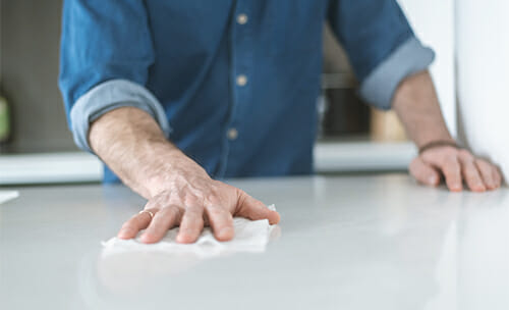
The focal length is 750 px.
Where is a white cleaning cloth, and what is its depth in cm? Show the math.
Location: (205, 242)
Opposite edges: (103, 252), (270, 234)
Size in pixels = sqrt((270 - 103)^2 + (252 - 234)^2) = 168 px
Actual size ≈ 21.0 cm
Depth = focal length * actual size / size in pixels = 750 * 21.0 / 168 = 93.8 cm
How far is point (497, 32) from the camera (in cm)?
140.1
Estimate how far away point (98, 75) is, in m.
1.34
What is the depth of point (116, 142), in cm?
126.5
